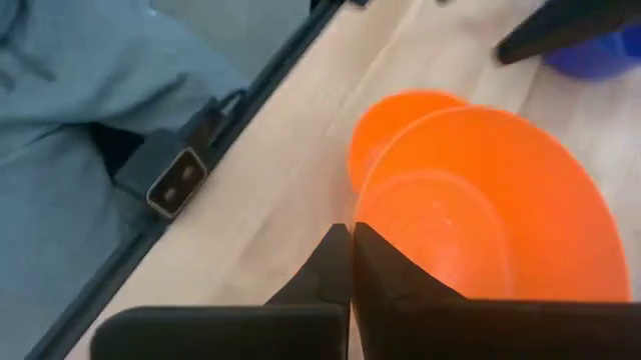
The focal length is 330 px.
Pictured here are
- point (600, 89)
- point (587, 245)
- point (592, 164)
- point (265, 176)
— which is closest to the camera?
point (587, 245)

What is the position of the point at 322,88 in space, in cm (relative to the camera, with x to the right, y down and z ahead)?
(0.4, -8.1, 28.5)

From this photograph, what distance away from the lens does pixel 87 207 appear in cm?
46.2

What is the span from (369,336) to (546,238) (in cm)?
11.6

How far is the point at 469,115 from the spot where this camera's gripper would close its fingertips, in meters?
0.074

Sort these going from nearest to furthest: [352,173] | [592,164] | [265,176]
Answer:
1. [352,173]
2. [265,176]
3. [592,164]

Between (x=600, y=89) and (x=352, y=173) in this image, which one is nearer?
(x=352, y=173)

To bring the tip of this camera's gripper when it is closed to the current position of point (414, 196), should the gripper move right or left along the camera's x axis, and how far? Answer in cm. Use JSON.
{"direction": "right", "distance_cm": 3.4}

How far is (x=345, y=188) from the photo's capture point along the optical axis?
255mm

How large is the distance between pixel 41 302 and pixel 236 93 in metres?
0.390

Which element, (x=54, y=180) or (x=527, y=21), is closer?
(x=527, y=21)

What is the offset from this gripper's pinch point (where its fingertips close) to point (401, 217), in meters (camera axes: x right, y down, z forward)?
(0.027, -0.002, 0.039)

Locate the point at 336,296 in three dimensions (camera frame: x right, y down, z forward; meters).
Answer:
(0.003, 0.022, 0.061)

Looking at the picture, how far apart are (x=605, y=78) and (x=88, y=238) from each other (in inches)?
24.83

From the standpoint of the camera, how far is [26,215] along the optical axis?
0.416 meters

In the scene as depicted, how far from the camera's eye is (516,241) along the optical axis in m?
0.155

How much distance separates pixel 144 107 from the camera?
47.7 centimetres

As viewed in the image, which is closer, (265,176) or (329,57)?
(265,176)

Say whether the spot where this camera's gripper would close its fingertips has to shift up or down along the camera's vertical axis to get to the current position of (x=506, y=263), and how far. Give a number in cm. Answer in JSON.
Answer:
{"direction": "down", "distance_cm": 2.1}

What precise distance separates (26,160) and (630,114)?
68.6cm

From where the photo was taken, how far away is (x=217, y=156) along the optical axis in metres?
0.253

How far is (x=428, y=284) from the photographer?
0.066 metres

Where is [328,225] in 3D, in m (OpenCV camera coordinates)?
(0.008, 0.033, 0.244)

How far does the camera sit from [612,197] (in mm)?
270

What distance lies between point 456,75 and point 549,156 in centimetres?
18.4

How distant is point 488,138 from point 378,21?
0.727ft

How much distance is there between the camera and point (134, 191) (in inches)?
7.44
